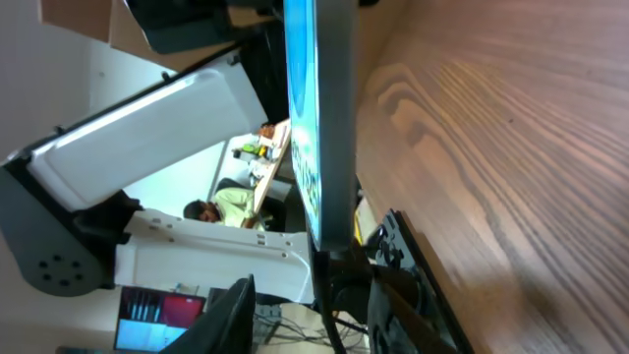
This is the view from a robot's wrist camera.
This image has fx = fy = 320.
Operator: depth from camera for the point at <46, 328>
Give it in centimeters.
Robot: 291.2 cm
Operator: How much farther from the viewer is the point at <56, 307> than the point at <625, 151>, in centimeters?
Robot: 259.0 cm
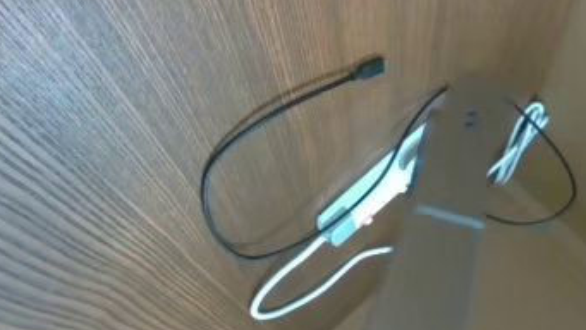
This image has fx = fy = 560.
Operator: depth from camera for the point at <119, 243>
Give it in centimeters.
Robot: 38.0 cm
